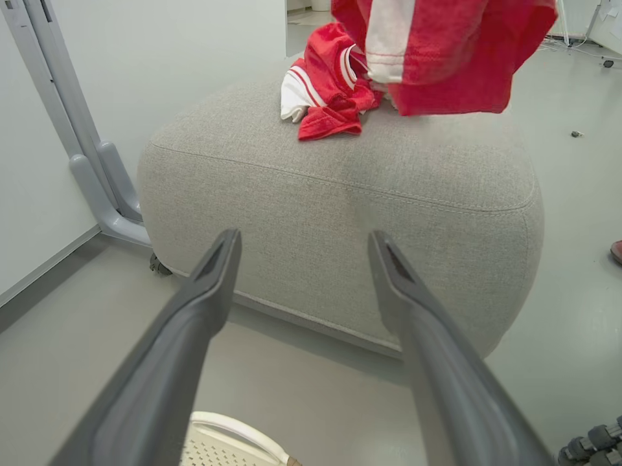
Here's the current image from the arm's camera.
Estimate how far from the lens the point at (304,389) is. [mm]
Approx. 497 mm.
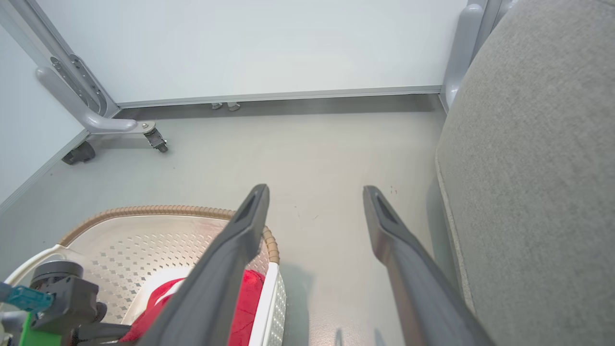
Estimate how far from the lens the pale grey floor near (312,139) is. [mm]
Approx. 584 mm.
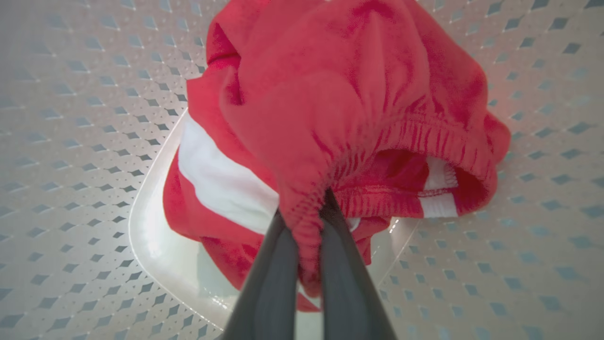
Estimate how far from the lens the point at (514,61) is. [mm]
Approx. 127 mm.
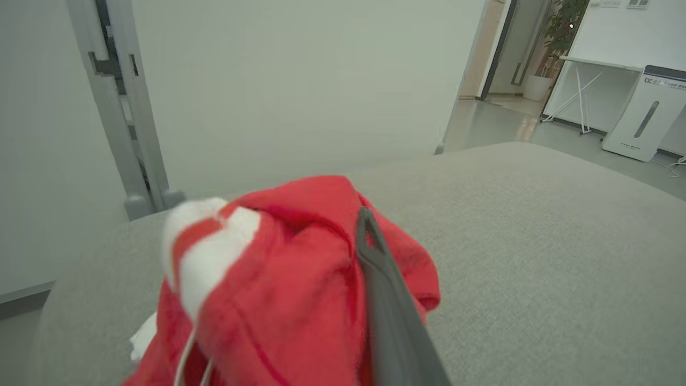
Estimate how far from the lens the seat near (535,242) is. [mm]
Approx. 320 mm.
